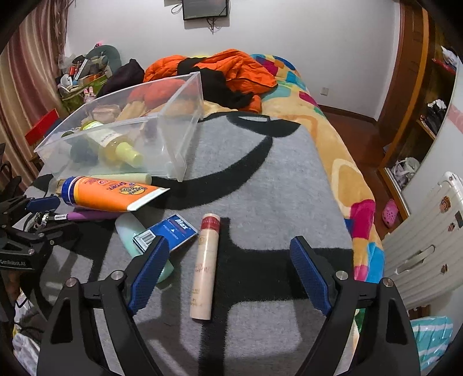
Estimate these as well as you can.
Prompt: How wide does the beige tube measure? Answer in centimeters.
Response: 1.5

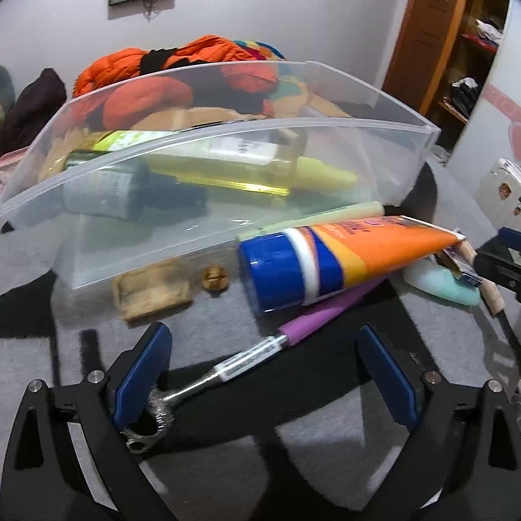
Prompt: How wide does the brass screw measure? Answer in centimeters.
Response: 1.4

